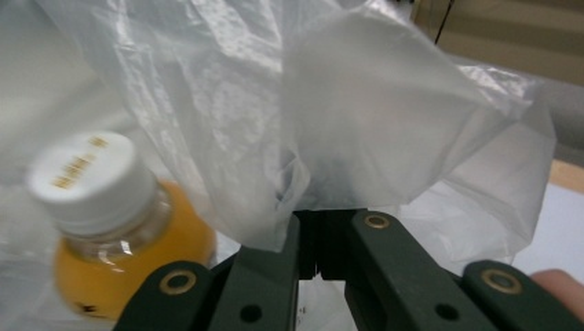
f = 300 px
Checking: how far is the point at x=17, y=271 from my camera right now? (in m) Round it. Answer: 0.23 meters
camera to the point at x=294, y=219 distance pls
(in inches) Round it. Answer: 3 inches
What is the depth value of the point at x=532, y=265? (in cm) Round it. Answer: 24 centimeters
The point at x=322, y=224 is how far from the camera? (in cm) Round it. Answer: 8 centimeters
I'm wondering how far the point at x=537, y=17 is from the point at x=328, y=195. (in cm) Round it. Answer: 145 centimeters
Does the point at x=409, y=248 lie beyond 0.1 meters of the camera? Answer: no
